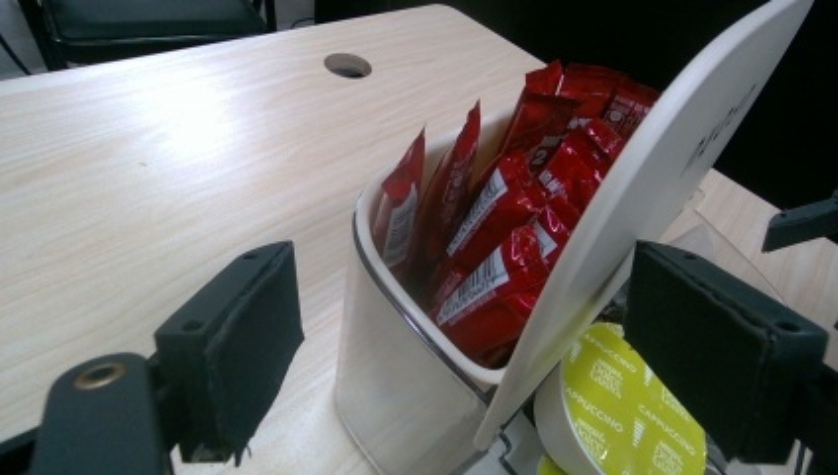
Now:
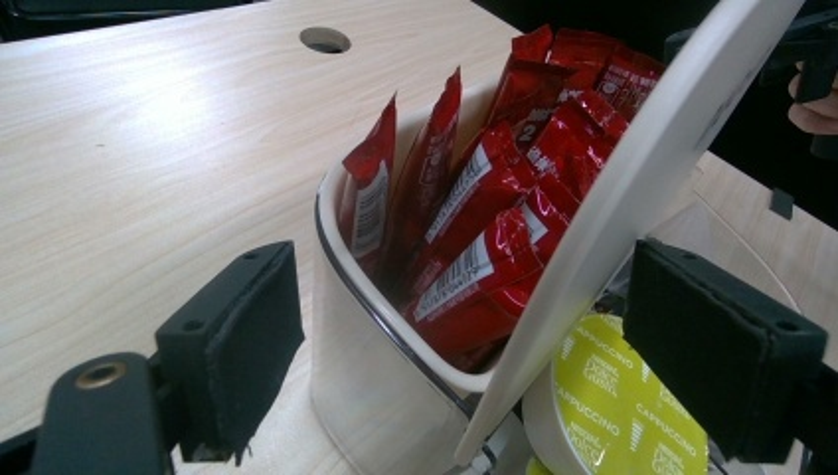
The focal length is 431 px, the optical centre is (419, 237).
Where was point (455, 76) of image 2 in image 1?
[475, 109]
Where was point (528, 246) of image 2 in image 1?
[539, 258]
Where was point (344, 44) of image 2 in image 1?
[366, 69]
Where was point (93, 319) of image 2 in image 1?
[137, 323]
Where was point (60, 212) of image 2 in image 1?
[107, 225]
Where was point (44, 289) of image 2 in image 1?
[93, 295]
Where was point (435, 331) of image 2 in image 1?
[457, 333]
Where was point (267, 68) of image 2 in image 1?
[294, 92]
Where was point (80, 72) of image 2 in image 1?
[125, 96]
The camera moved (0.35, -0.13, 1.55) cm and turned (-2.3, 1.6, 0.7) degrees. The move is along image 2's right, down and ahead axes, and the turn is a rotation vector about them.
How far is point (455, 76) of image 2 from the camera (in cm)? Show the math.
In image 1: (475, 109)
Lens distortion: small
Without the rotation = (475, 109) rotated by (2.3, -1.6, -0.7) degrees = (462, 90)
Shift in y = 90 − 76 = 14 px
Pixels from centre = 90 − 237 = -147 px
Depth = (focal length × move down − pixels from centre × move ahead) / shift = (431 × (-0.13) − (-147) × 1.55) / 14 = (-56.03 − (-227.85)) / 14 = 171.82 / 14 = 12.3 cm
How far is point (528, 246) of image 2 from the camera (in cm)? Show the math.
In image 1: (539, 258)
Lens distortion: small
Without the rotation = (539, 258) rotated by (2.3, -1.6, -0.7) degrees = (526, 239)
Shift in y = 239 − 246 = -7 px, too small to triangulate
Depth by eye ≈ 9.7 cm
